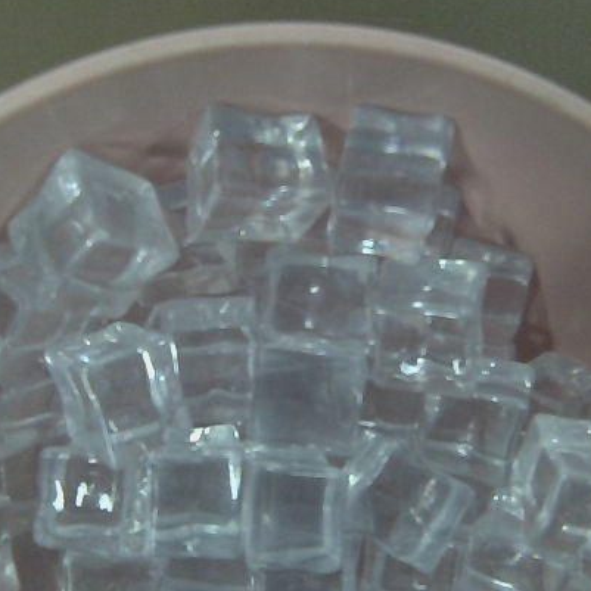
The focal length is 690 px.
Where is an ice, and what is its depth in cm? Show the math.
Pixel: (258, 170)
Edge pixels: (187, 173), (327, 173)
Size in the image = 327 - 187 = 140 px
Real size ≈ 2.8 cm
Distance = focal length · real size / size in the image = 690 · 2.8 / 140 = 13.8 cm
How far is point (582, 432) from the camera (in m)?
0.155
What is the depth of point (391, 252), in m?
0.142
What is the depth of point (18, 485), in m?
0.150
